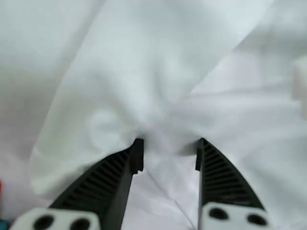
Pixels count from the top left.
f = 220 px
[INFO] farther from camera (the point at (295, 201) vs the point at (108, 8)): point at (295, 201)
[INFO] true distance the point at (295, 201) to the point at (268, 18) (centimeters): 13.7
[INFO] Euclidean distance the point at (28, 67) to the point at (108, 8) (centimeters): 4.2
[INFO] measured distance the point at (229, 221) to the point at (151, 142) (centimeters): 6.0
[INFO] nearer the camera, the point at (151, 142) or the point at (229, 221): point at (229, 221)
